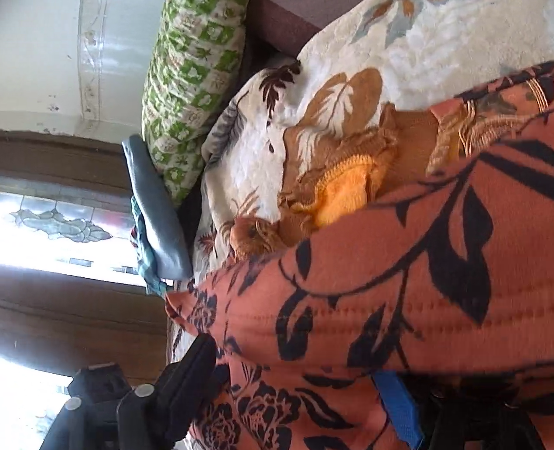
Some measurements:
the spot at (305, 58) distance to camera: 0.301 m.
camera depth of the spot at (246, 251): 0.230 m.
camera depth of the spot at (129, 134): 1.062 m.
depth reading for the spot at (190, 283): 0.546 m.
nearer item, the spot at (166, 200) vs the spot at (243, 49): The spot at (243, 49).
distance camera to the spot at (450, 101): 0.118 m.
